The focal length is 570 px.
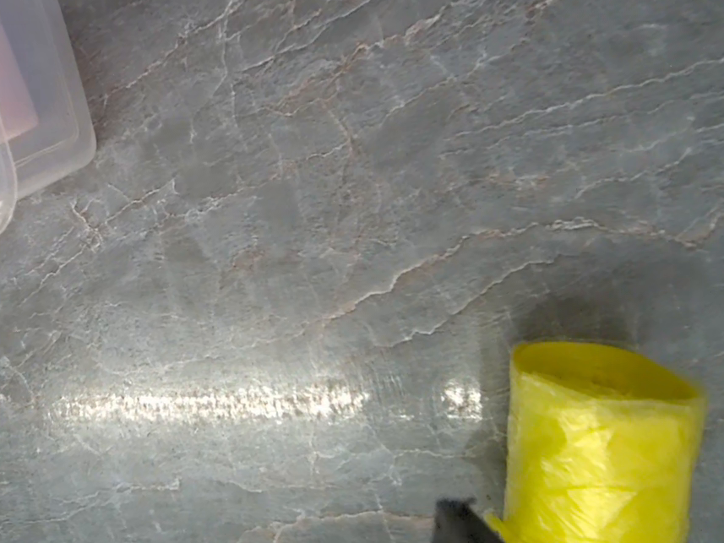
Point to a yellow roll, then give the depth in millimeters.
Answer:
(598, 486), 202 millimeters

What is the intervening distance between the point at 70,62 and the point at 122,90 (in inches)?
0.91

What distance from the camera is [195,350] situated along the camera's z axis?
0.245m

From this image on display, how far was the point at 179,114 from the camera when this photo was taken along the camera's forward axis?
21.7cm

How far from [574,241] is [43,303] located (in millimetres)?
220

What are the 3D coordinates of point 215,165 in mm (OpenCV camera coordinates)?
(-59, -40, 223)

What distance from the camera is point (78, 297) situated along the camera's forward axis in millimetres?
239

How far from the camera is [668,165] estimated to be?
0.742 ft

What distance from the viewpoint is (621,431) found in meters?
0.196

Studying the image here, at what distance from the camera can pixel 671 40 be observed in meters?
0.215

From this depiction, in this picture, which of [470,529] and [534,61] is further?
[534,61]

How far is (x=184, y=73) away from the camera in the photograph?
213 mm

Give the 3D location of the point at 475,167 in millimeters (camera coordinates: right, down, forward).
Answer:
(38, -36, 225)

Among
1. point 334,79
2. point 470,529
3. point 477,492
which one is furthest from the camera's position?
point 477,492

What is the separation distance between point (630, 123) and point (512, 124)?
0.036m

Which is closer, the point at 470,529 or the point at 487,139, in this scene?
the point at 470,529

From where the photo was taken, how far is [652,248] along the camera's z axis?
0.768 feet
